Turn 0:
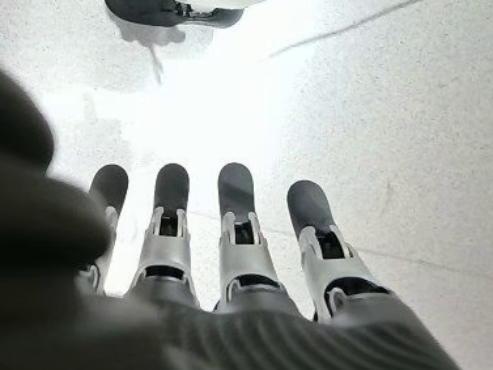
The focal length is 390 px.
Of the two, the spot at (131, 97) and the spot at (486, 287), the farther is the spot at (486, 287).
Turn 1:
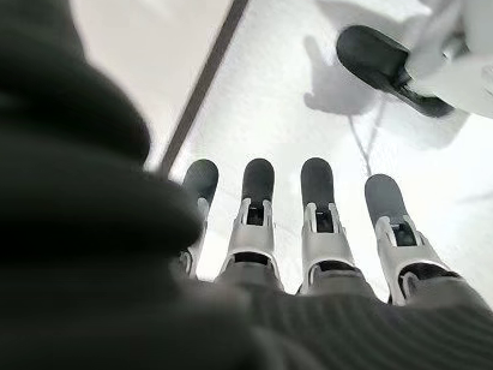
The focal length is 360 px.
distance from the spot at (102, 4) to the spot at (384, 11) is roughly 15.4 inches
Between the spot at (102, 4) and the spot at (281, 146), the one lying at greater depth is the spot at (281, 146).
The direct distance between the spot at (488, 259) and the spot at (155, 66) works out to 19.9 inches.
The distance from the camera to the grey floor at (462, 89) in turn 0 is 24.2 inches.
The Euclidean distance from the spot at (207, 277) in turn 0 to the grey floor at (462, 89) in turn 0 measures 18.1 inches.
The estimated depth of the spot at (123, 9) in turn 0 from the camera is 19.2 inches.
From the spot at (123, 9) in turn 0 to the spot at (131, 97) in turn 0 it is 4.7 inches.
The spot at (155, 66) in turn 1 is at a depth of 16.3 inches.
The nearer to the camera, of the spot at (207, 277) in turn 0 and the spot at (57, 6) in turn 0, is the spot at (57, 6) in turn 0.
